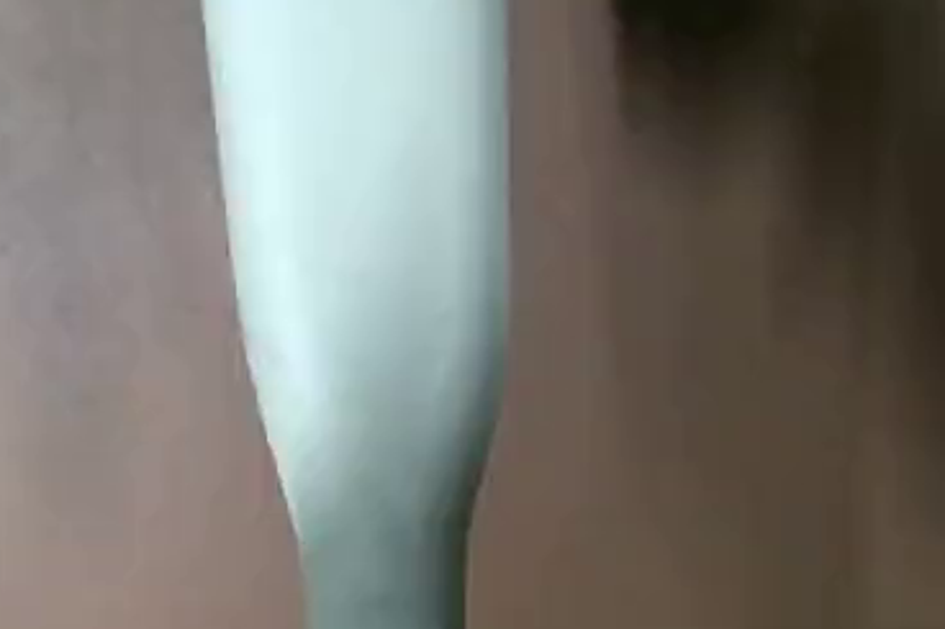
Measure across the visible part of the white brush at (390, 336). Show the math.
Actual size ~ 3.1 cm
Opposite edges: (244, 340), (503, 334)
Size in pixels = sqrt((503 - 244)**2 + (340 - 334)**2) = 259 px
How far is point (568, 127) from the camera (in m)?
0.25
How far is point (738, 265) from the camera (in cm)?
26.4
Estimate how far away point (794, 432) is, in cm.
28.4
